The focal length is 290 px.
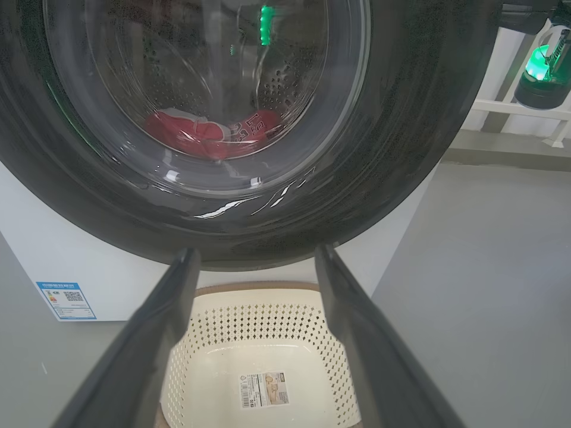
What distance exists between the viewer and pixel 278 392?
47.0cm

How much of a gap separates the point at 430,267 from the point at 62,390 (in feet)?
2.828

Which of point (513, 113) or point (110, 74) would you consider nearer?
point (110, 74)

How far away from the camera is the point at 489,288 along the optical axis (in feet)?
2.676

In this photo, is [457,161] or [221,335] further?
[457,161]

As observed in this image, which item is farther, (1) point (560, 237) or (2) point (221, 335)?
(1) point (560, 237)

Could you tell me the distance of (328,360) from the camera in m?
0.505

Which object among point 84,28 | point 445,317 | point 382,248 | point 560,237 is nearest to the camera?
point 84,28

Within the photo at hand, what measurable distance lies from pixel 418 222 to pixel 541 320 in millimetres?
396

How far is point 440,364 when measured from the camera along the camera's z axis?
23.27 inches

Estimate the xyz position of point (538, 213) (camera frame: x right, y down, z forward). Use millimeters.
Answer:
(997, 0, 1216)

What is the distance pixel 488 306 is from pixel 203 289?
2.365 feet

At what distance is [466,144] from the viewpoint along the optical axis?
141.0cm

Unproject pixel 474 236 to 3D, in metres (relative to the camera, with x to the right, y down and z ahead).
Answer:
(0.618, 0.075, 1.003)

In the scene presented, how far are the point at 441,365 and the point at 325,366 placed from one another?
25.3 centimetres

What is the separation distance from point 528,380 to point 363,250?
513 millimetres

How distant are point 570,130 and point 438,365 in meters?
1.520

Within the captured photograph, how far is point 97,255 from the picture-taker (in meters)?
0.400

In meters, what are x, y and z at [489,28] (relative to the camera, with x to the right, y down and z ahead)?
(0.171, -0.156, 0.259)

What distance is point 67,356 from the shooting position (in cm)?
42.1

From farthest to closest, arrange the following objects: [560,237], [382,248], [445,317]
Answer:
[560,237], [445,317], [382,248]

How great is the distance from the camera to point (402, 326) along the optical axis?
644 millimetres

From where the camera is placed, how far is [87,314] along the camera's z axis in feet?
1.544
